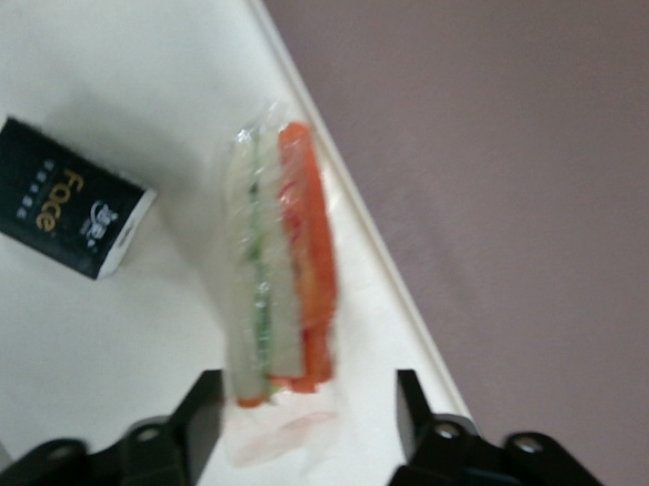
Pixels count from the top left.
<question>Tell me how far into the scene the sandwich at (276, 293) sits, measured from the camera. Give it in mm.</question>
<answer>Roughly 169 mm.</answer>
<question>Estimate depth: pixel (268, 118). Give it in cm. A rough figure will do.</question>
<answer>Roughly 24 cm.</answer>
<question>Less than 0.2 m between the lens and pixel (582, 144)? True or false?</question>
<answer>False.</answer>
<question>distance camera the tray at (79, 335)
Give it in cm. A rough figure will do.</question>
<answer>Roughly 25 cm.</answer>
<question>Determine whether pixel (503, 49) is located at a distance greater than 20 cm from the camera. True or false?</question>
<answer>True.</answer>
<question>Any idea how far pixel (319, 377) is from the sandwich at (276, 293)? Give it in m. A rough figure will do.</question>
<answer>Roughly 0.04 m.</answer>
